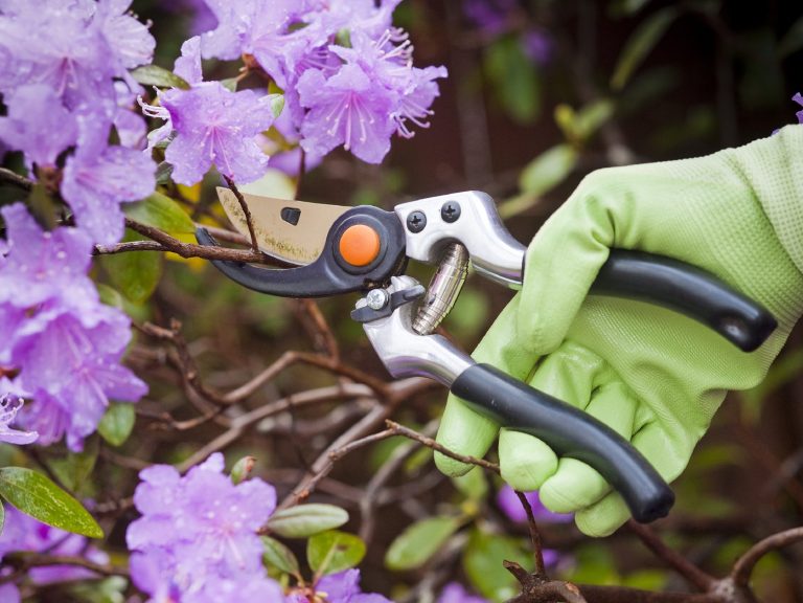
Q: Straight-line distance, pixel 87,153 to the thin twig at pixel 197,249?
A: 6.7 centimeters
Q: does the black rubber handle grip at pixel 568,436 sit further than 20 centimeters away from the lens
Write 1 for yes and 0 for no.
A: 1
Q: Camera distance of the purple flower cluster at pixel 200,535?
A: 47.6 centimeters
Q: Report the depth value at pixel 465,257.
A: 48.3 centimeters
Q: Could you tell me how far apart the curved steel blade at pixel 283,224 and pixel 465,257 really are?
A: 7.7 centimeters
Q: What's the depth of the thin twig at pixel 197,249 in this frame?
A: 48.1 centimeters
